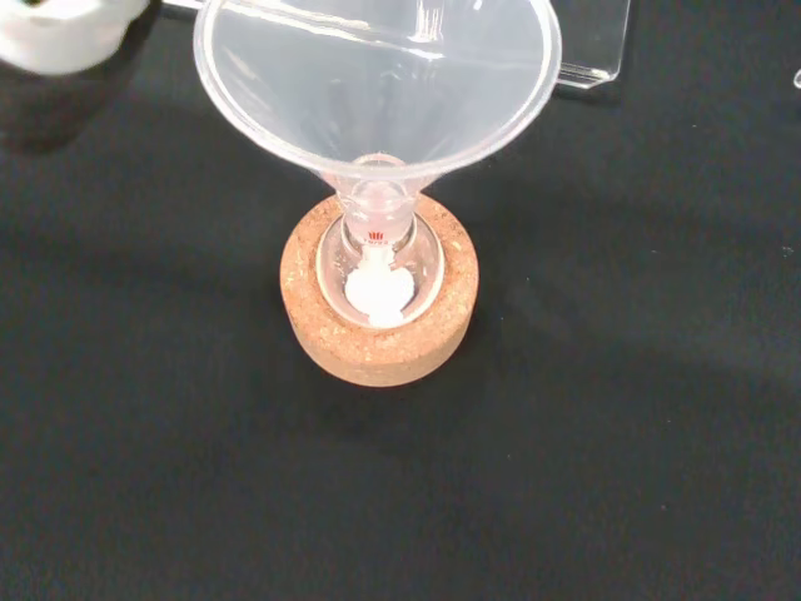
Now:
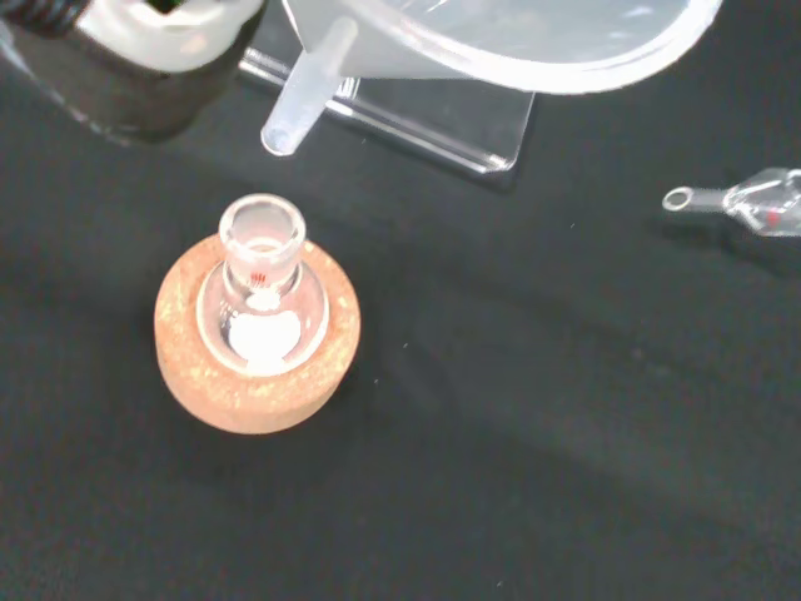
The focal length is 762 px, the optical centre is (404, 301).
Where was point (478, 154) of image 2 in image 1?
[579, 70]
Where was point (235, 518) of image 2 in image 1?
[386, 467]
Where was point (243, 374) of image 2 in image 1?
[369, 329]
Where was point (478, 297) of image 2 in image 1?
[598, 218]
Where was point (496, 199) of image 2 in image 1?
[604, 113]
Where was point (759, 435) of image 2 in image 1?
out of view
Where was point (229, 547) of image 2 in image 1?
[384, 494]
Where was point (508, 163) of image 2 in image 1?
[612, 72]
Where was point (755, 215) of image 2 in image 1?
out of view
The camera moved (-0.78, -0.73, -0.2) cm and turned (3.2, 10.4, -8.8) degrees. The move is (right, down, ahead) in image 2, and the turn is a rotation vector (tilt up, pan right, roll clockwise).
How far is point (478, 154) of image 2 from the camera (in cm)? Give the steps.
Match in image 1: (579, 70)
Lens distortion: small
With the camera's turn undone = (579, 70) rotated by (-3.2, -10.4, 8.8) degrees = (465, 139)
Disparity in y = 139 - 154 = -15 px
Pixels from centre = 139 - 301 = -162 px
Depth = (focal length * move down - pixels from centre * move ahead) / disparity = (762 * (-0.73) - (-162) * (-0.2)) / (-15) = (-556.26 - 32.4) / (-15) = -588.66 / (-15) = 39.2 cm
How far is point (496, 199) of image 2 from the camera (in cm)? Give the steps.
Match in image 1: (604, 113)
Lens distortion: small
With the camera's turn undone = (604, 113) rotated by (-3.2, -10.4, 8.8) degrees = (482, 184)
Disparity in y = 184 - 199 = -15 px
Pixels from centre = 184 - 301 = -117 px
Depth = (focal length * move down - pixels from centre * move ahead) / disparity = (762 * (-0.73) - (-117) * (-0.2)) / (-15) = (-556.26 - 23.4) / (-15) = -579.66 / (-15) = 38.6 cm
